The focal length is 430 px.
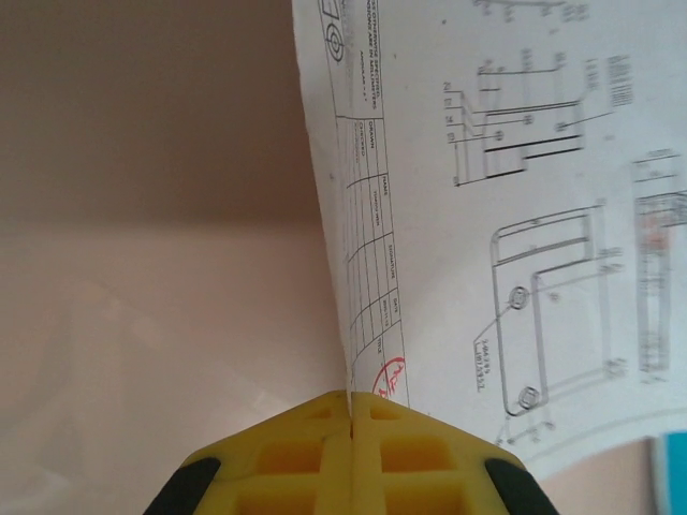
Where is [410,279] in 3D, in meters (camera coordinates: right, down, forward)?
(0.022, 0.006, 0.134)

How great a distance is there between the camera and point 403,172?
0.129 meters

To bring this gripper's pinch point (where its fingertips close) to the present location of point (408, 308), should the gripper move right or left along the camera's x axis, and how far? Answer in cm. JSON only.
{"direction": "right", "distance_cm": 2.0}

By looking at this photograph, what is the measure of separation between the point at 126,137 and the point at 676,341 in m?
0.236

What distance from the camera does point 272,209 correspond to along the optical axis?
164 mm

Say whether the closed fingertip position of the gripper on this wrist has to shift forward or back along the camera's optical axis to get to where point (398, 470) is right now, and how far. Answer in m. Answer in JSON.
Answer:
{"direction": "back", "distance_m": 0.022}

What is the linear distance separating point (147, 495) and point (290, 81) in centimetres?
17.8

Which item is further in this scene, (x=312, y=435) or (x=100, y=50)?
(x=100, y=50)

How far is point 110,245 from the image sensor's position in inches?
6.37

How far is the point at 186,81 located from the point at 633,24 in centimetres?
16.8

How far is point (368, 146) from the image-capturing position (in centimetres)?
12.1

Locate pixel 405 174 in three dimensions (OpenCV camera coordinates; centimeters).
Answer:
(1.9, -2.6, 12.9)

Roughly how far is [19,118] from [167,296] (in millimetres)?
83

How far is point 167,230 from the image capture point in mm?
163

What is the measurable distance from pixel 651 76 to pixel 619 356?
0.110 m

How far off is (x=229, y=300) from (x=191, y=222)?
3.4cm

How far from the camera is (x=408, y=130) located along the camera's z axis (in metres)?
0.129

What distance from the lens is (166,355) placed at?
0.555 feet

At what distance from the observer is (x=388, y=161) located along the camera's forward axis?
0.126 m

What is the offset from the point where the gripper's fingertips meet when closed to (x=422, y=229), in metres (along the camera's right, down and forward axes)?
(0.024, -0.044, 0.040)

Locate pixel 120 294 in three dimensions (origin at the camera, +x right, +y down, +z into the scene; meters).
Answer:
(-0.086, 0.013, 0.165)

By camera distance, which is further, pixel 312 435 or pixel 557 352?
pixel 557 352

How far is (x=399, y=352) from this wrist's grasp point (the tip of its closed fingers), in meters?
0.049

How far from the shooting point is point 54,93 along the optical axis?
0.502 ft
